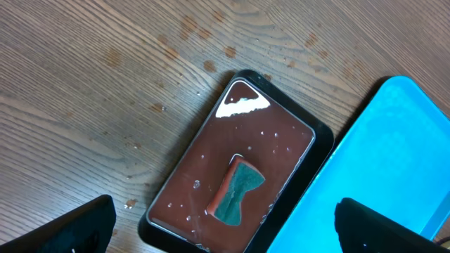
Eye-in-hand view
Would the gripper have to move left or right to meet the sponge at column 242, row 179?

Right.

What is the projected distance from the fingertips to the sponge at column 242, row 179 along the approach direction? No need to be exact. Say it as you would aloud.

Twenty-one centimetres.

